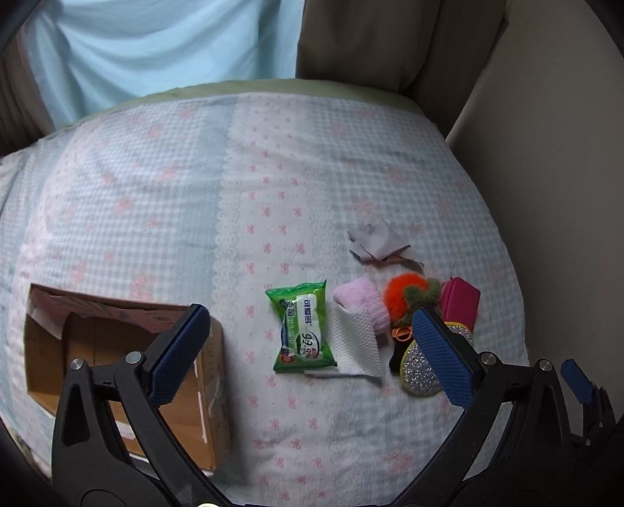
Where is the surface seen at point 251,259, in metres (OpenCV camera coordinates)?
(-0.087, 0.031, 0.334)

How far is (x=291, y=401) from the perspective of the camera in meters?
0.25

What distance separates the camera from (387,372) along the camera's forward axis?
0.28 metres

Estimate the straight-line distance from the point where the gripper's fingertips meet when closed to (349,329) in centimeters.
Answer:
16.3

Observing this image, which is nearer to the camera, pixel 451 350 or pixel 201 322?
pixel 451 350

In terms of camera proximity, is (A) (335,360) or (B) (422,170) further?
(B) (422,170)

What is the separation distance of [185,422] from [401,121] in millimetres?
737

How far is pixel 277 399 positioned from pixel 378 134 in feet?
1.75

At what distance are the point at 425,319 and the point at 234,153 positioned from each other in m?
0.43

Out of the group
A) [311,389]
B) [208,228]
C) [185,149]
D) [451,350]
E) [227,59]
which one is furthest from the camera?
[227,59]

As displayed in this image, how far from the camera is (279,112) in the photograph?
49.1 cm

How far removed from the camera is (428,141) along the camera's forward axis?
1.676ft

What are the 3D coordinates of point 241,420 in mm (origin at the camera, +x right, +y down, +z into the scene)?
(-89, 227, 227)

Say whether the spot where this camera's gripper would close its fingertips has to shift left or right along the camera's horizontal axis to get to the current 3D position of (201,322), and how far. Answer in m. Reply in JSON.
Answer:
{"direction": "left", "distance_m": 0.053}

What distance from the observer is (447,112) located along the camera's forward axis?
2.134 ft

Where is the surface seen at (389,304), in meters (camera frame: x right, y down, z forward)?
(0.097, 0.084, 0.288)

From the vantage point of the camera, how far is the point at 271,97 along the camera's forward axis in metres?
0.51

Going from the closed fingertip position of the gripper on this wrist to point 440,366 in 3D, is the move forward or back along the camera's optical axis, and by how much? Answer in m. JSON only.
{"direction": "back", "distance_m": 0.051}

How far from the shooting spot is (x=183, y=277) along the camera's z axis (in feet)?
1.01

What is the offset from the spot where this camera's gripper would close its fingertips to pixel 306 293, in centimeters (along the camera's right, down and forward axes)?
(-0.7, 2.9, 14.5)

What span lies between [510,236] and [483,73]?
51.4cm

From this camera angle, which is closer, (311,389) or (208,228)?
(311,389)

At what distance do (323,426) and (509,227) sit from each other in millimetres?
663

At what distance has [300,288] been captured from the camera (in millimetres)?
286

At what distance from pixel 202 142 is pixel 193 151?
2.9cm

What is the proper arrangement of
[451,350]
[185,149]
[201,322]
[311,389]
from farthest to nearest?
[185,149] > [311,389] > [201,322] > [451,350]

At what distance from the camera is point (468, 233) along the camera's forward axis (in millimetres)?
396
